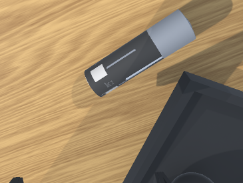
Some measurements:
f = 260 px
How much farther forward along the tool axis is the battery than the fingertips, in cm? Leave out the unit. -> 4.2
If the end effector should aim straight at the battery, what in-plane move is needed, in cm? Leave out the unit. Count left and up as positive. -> -3.2, 5.8
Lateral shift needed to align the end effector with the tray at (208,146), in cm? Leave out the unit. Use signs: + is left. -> -9.5
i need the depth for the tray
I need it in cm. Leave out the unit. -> 21.3
